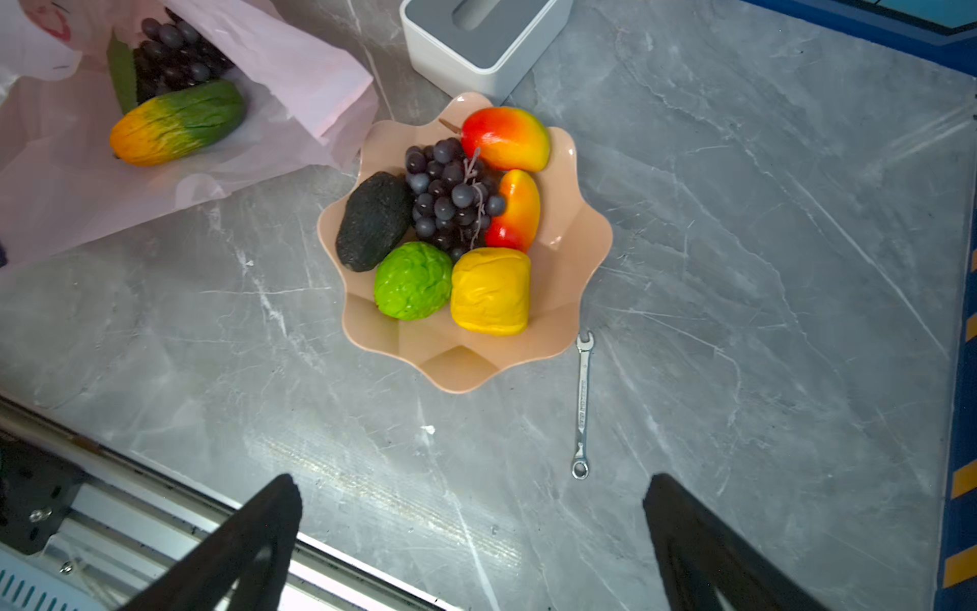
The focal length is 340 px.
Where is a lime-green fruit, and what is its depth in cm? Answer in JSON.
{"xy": [412, 287], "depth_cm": 28.1}
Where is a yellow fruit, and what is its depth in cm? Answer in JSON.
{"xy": [490, 276], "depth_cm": 27.6}
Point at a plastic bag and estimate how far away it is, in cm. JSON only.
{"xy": [303, 94], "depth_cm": 24.0}
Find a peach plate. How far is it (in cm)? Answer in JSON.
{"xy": [459, 357], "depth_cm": 30.8}
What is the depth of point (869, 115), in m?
0.401
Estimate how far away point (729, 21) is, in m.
0.425
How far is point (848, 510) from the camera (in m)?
0.321
